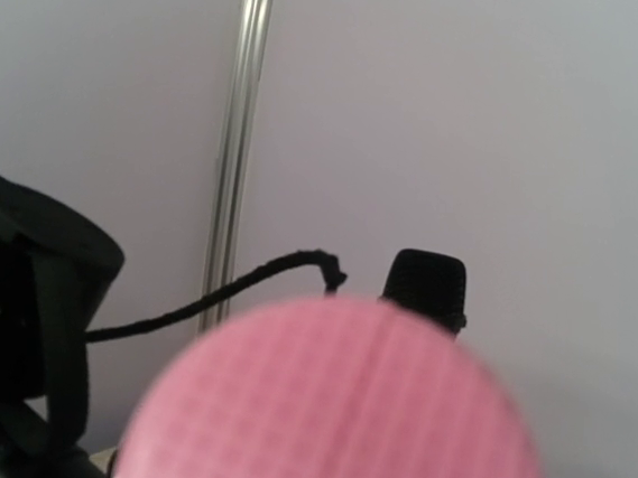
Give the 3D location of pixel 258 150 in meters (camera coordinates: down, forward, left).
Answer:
(-0.124, 0.796, 0.085)

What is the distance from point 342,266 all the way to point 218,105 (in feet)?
0.936

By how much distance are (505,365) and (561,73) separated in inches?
12.35

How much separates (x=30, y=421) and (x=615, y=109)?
1.758 ft

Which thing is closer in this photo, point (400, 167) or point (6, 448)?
point (6, 448)

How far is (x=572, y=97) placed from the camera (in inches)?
20.81

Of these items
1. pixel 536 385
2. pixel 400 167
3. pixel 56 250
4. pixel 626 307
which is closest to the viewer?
pixel 56 250

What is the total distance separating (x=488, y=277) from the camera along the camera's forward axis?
1.980 feet

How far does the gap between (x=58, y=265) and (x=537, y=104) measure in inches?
20.03

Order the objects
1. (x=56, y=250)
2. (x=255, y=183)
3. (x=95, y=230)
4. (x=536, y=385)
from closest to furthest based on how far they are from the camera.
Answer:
(x=56, y=250), (x=95, y=230), (x=536, y=385), (x=255, y=183)

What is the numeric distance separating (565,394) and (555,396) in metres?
0.012

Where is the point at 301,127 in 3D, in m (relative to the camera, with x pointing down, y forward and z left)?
(-0.147, 0.744, 0.024)

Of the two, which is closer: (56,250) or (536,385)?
(56,250)

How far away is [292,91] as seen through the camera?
0.748m

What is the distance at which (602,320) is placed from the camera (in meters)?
0.530

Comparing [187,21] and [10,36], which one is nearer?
[10,36]

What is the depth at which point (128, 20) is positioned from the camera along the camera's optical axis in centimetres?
63.0

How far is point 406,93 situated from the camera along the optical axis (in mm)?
643

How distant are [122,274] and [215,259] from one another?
6.09 inches

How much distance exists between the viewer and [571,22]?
52.0 centimetres

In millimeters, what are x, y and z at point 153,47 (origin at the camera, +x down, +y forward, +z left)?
(-236, 670, 205)

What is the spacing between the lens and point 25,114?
0.565m

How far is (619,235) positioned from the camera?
513 millimetres
